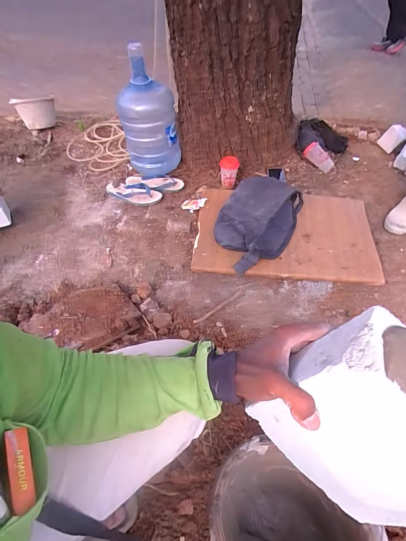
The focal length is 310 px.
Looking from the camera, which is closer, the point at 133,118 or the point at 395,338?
the point at 395,338

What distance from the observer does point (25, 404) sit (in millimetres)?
290

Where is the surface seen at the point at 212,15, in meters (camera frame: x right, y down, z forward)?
(0.031, -0.826, 0.993)

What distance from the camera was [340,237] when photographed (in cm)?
122.5

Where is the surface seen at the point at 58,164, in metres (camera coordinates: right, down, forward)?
(-0.817, -0.599, 1.731)

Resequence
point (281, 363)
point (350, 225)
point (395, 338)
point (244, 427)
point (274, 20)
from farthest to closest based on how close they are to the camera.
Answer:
point (350, 225) → point (274, 20) → point (244, 427) → point (281, 363) → point (395, 338)

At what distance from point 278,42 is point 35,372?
132.6 centimetres

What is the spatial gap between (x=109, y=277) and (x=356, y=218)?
104.7cm

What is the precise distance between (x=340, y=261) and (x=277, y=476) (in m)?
0.81

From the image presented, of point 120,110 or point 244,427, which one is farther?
point 120,110

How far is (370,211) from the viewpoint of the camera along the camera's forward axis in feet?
4.33

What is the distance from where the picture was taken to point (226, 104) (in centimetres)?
124.3

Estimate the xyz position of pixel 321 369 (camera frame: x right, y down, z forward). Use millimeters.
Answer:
(111, 93, 289)

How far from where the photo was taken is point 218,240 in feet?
3.80

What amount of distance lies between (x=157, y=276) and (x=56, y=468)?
2.771 feet

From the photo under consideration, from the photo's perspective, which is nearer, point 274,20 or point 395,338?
point 395,338

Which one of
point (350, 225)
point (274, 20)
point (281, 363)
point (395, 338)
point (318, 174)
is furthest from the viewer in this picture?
point (318, 174)

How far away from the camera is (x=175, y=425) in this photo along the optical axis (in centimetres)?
40.0

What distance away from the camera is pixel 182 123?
1.50 metres

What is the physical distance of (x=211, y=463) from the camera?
66.6 cm

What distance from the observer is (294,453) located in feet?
1.26

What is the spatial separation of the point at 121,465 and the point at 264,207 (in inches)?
40.30

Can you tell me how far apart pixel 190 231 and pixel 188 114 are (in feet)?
1.85
